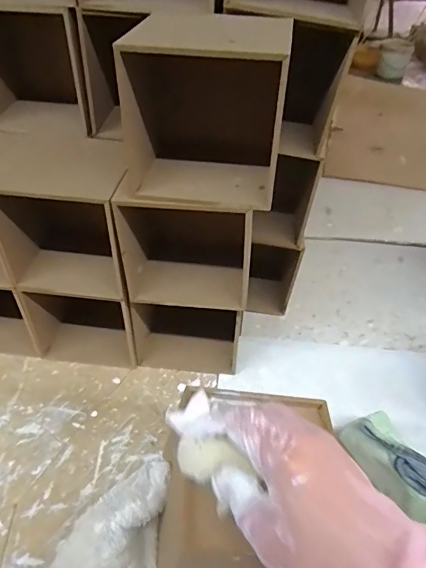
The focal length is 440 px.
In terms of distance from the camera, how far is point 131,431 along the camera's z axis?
44.0 centimetres

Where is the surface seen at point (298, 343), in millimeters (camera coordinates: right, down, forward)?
(105, 74, 538)

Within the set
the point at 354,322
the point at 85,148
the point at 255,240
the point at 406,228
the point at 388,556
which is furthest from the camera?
the point at 406,228

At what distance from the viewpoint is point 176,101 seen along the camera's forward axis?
357 millimetres

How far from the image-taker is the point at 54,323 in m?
0.545

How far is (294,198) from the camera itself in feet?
1.679

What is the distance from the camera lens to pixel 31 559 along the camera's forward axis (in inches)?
14.05

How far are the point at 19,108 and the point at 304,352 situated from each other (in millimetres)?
423

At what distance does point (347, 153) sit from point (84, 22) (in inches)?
26.61

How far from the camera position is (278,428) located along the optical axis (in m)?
0.234

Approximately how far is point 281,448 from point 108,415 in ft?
0.905

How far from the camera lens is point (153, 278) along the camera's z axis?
43.9 cm

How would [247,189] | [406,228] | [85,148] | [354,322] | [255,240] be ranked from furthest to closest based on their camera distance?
1. [406,228]
2. [354,322]
3. [255,240]
4. [85,148]
5. [247,189]

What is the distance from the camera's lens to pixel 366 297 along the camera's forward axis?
61.1 cm

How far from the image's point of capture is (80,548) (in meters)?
0.301

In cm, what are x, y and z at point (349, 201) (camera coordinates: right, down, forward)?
(24.2, -14.6, 77.2)

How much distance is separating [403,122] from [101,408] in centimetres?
100.1

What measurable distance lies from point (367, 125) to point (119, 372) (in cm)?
87.4

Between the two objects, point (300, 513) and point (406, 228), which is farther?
point (406, 228)

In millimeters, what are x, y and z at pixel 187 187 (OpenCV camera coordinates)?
(-21, -79, 358)

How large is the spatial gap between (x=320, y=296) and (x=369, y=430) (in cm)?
25.6

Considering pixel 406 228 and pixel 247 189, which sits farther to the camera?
pixel 406 228

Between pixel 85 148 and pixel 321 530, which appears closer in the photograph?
pixel 321 530
